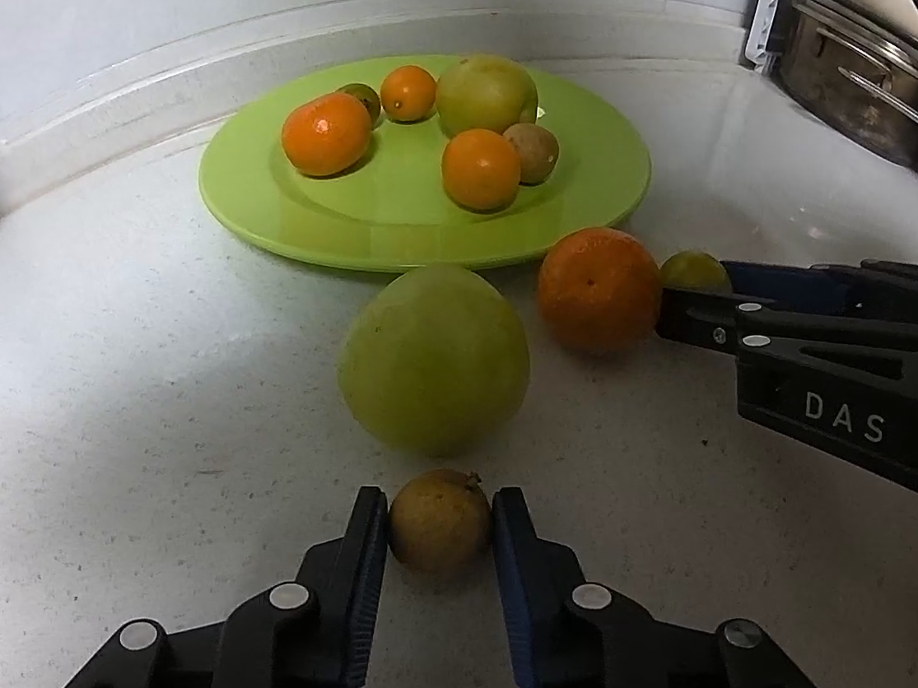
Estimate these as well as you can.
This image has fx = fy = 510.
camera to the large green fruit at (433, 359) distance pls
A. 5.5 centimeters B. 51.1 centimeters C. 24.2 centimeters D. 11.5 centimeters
D.
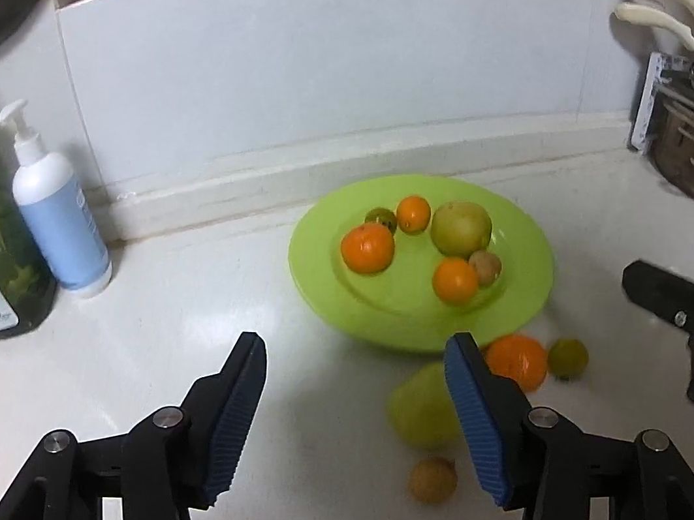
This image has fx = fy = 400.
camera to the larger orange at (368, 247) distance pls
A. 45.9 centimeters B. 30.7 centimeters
B.
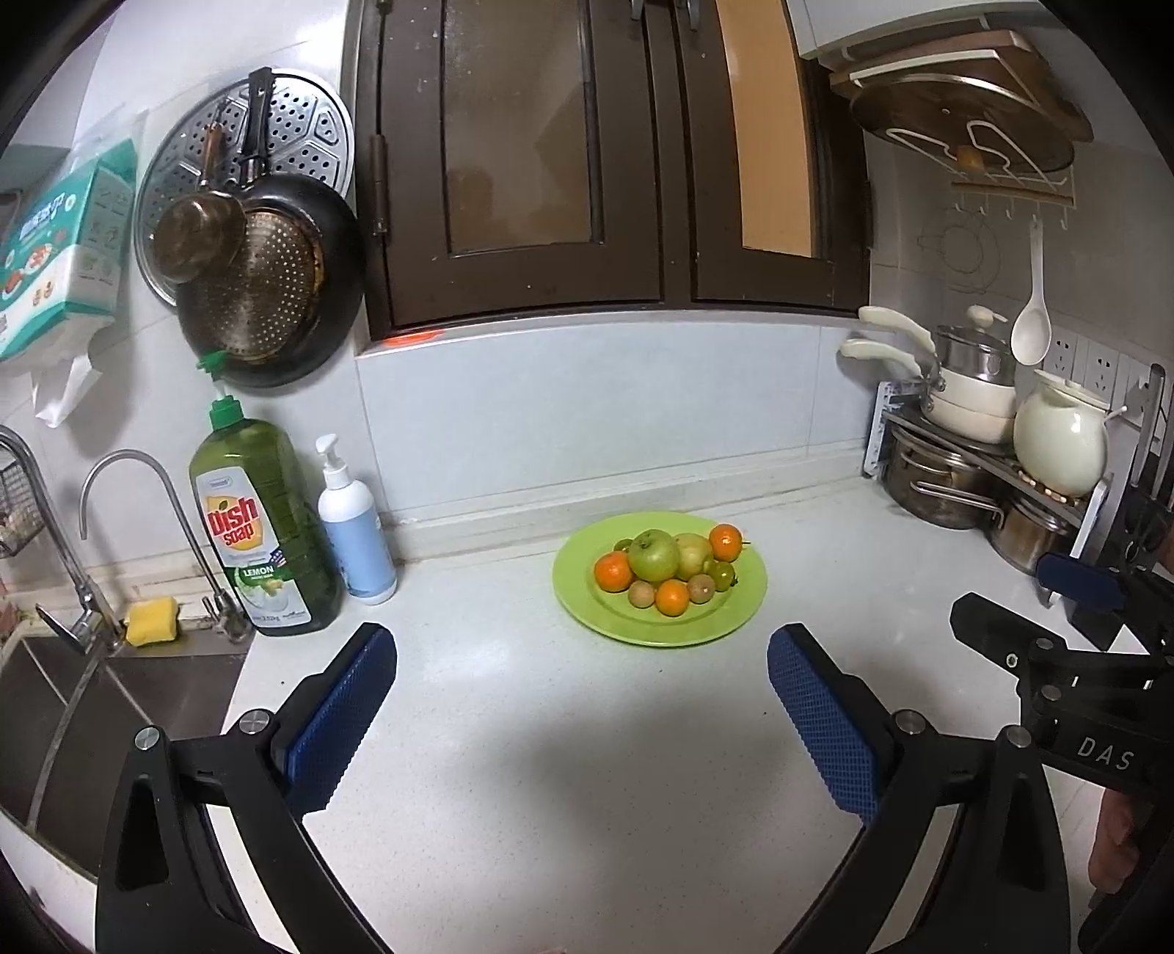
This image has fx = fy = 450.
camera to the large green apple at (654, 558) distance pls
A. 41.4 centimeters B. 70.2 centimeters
A.
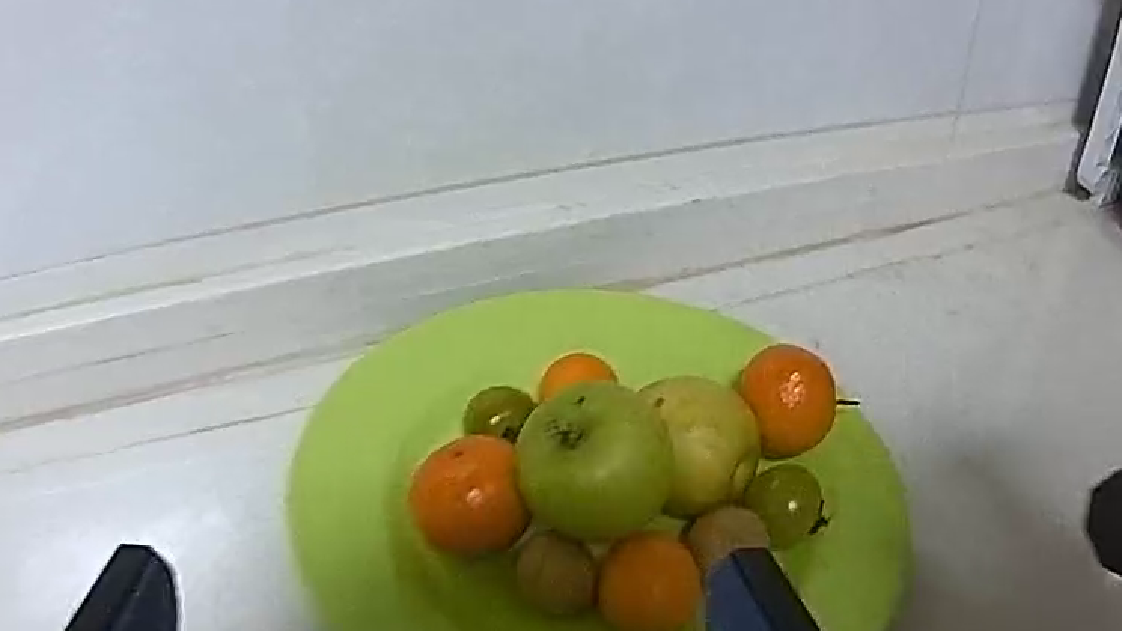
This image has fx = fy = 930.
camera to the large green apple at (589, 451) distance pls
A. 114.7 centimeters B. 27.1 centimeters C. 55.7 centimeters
B.
